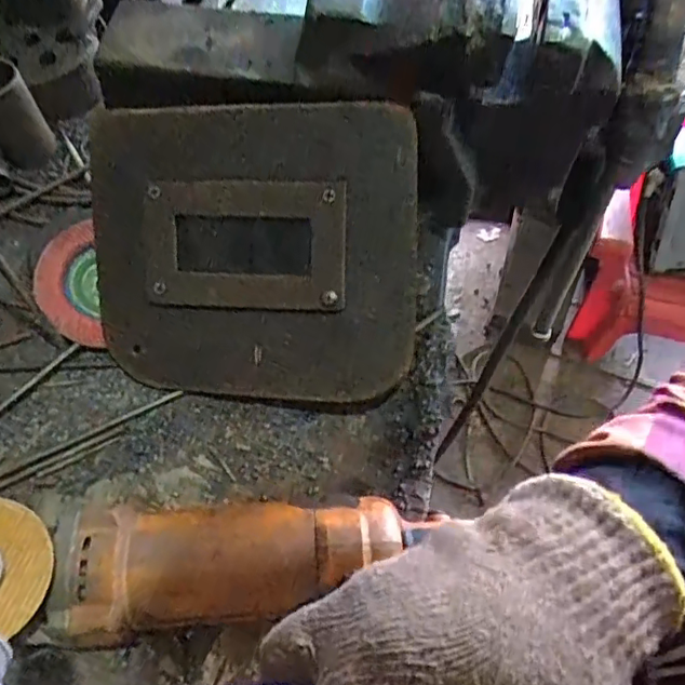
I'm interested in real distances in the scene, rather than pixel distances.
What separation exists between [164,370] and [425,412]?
18.4cm

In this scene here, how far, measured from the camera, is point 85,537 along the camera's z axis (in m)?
0.330

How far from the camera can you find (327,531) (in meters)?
0.335

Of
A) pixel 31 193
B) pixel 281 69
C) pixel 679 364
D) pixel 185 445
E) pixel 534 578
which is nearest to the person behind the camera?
pixel 534 578

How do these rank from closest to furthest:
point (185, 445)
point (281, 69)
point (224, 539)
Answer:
point (224, 539) < point (281, 69) < point (185, 445)

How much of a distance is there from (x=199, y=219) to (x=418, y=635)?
29.8cm

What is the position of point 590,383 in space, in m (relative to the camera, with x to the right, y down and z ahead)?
(0.586, 0.096, 1.471)

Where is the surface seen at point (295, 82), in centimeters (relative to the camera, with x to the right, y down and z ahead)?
(-2.9, -15.9, 38.0)

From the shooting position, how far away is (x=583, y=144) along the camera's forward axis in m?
0.406

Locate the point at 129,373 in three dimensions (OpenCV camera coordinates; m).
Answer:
(-0.152, 0.022, 0.444)

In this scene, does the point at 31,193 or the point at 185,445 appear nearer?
the point at 185,445

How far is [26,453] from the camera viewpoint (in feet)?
1.388

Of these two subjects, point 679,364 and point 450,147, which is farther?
point 679,364

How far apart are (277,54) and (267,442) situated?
9.91 inches

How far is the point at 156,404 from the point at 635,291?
3.597 feet

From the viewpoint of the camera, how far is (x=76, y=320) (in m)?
0.444

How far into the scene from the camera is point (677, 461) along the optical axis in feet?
0.754

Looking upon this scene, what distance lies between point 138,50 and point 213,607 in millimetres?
346

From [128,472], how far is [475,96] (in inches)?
12.74

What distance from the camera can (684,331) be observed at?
1320 mm

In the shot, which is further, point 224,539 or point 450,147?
point 450,147

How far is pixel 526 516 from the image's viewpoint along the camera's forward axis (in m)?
0.225

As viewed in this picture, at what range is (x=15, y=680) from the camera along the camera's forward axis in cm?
36.1
